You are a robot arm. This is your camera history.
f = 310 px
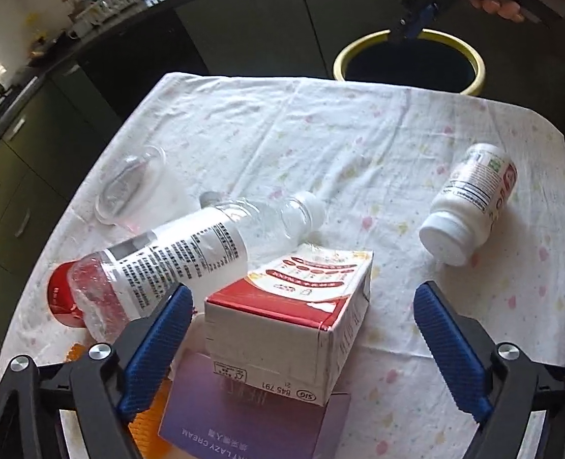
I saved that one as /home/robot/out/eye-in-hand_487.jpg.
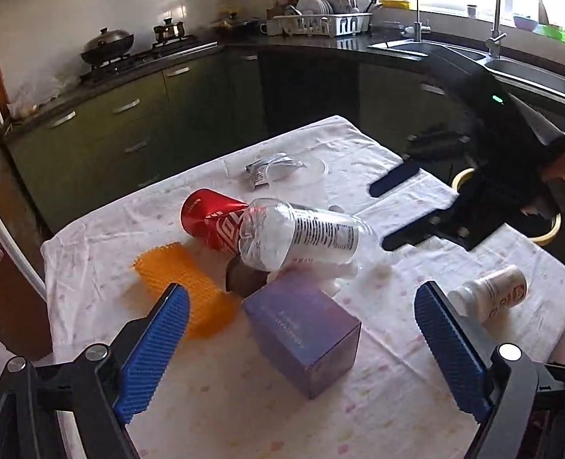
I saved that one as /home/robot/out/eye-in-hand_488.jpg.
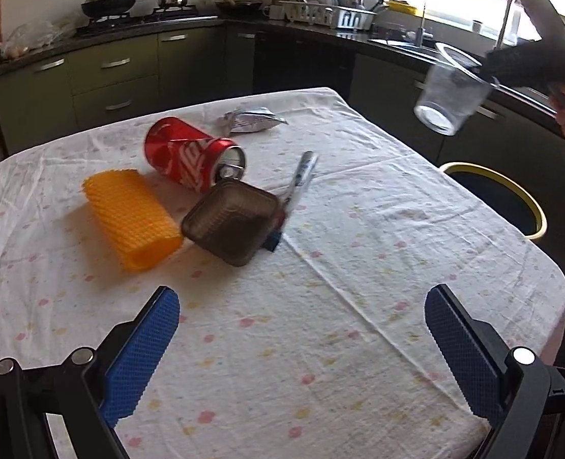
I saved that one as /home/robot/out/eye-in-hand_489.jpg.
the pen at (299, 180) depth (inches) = 12.1
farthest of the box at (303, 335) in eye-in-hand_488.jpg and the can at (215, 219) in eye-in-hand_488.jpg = can
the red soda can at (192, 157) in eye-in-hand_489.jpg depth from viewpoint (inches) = 11.4
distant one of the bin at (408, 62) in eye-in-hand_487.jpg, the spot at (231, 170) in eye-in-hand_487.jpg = bin at (408, 62) in eye-in-hand_487.jpg
